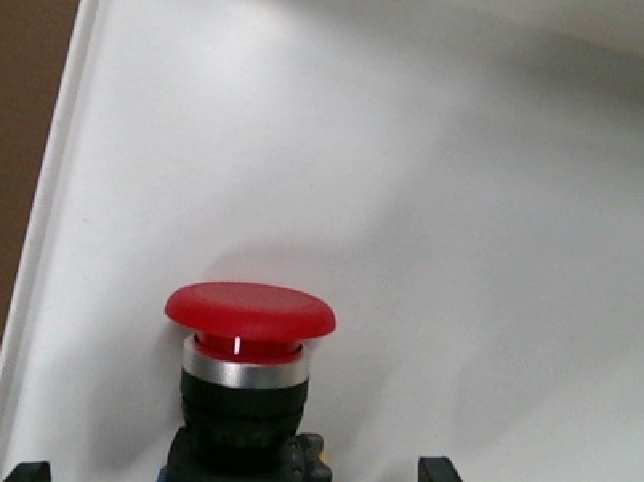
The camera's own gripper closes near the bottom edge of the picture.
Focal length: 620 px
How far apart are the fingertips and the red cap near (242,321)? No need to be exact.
About 2 in
